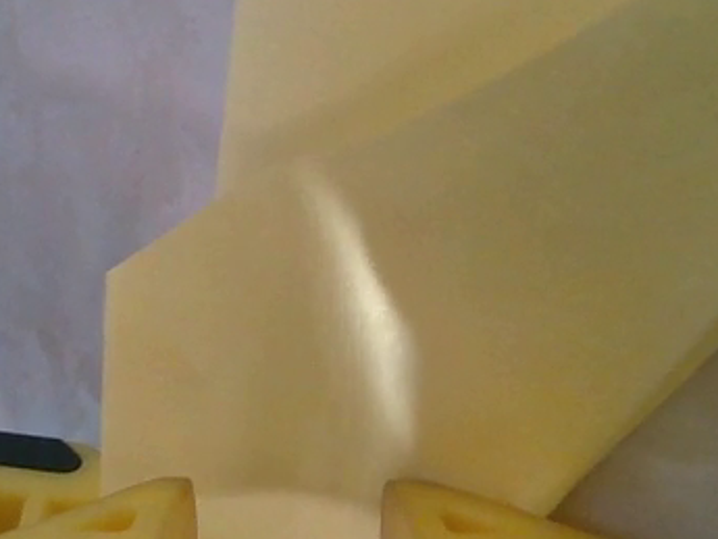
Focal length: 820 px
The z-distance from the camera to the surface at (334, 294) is 9.2 cm.
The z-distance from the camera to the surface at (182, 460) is 11.3 cm.
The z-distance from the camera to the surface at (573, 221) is 7.4 cm.
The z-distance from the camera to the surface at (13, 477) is 11.9 cm.
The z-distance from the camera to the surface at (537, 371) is 8.0 cm.
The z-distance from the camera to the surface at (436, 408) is 8.7 cm.
